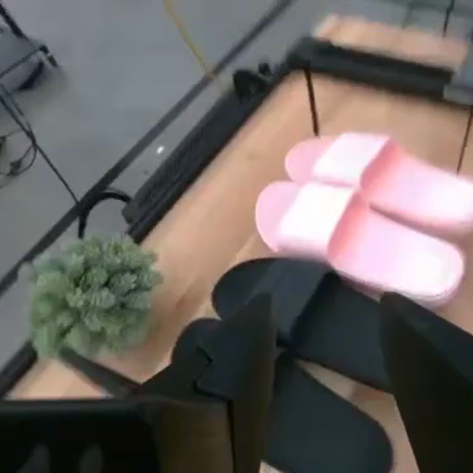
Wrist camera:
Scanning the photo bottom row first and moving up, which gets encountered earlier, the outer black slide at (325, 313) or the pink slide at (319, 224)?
The outer black slide
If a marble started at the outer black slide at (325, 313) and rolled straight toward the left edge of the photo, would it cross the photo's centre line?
Yes
